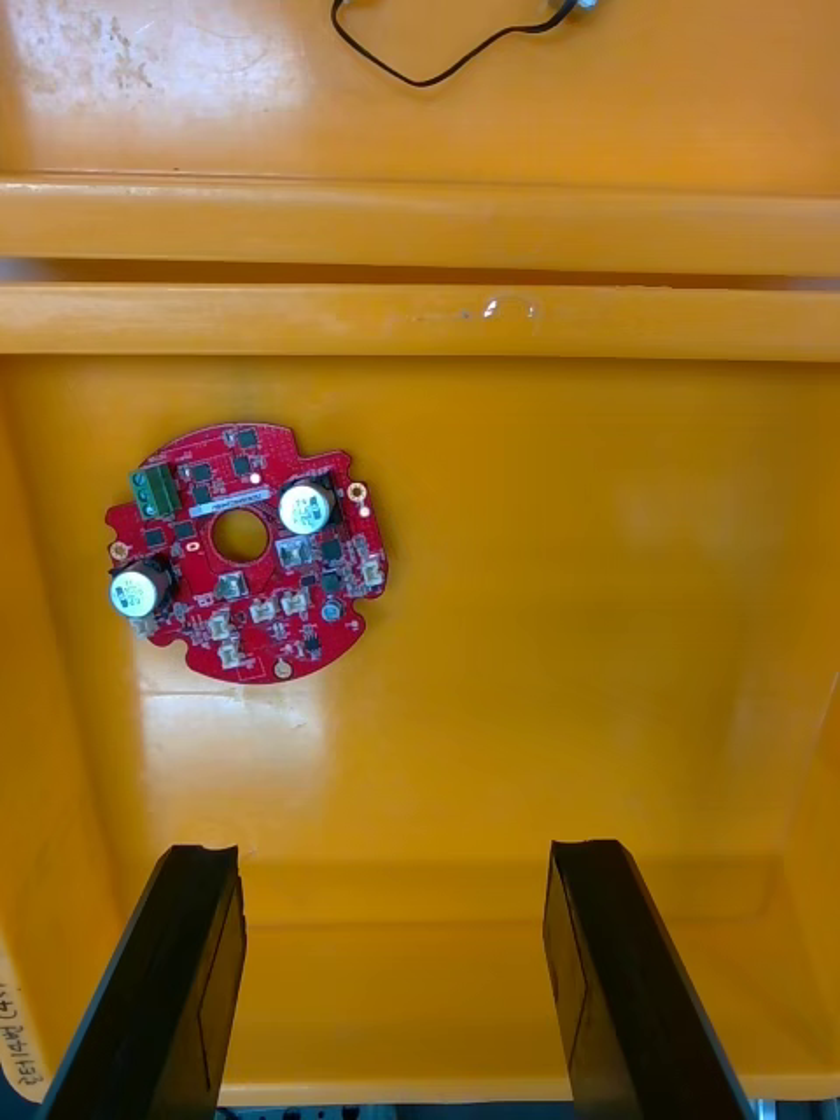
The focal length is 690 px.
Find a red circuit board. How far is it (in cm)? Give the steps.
Location: (226, 620)
Endpoints: (213, 428), (279, 680)
Size in the image = √((279 − 213)² + (680 − 428)²) = 260 px
Real size ≈ 9.0 cm
Distance = focal length × real size / size in the image = 690 × 9.0 / 260 = 23.9 cm
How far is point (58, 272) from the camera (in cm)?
14.9
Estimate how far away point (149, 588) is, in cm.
21.9
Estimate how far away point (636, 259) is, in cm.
14.5
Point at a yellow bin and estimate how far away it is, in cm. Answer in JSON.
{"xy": [608, 543], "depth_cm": 24.3}
